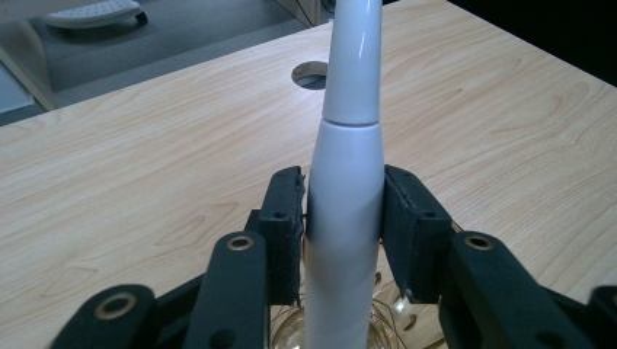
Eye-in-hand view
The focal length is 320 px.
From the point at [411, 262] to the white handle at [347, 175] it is 2.7 centimetres.
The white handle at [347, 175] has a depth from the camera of 8.6 centimetres.
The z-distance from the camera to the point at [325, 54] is 35.4 centimetres.
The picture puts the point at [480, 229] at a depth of 22.1 centimetres.
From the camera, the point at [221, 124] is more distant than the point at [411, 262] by 21.3 centimetres.
